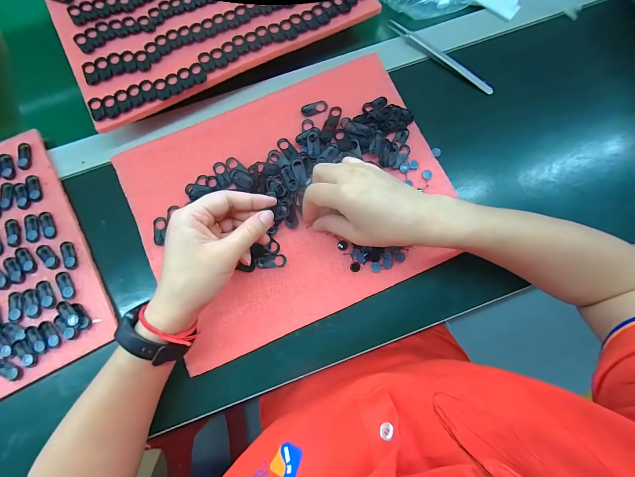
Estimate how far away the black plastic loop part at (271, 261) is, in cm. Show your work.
Edge pixels: (256, 261), (287, 261)
Actual span across the view ≈ 3.3 cm
Apparent span = 287 - 256 = 31 px
Focal length ≈ 290 px
Distance = focal length * actual span / apparent span = 290 * 3.3 / 31 = 30.9 cm
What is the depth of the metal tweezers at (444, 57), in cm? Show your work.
Edge pixels: (387, 22), (493, 92)
Actual span across the view ≈ 16.2 cm
Apparent span = sqrt((493 - 387)^2 + (92 - 22)^2) = 127 px
Distance = focal length * actual span / apparent span = 290 * 16.2 / 127 = 37.0 cm
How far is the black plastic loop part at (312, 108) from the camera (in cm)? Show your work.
Edge pixels: (301, 113), (327, 104)
Actual span across the view ≈ 3.3 cm
Apparent span = sqrt((327 - 301)^2 + (113 - 104)^2) = 28 px
Distance = focal length * actual span / apparent span = 290 * 3.3 / 28 = 34.2 cm
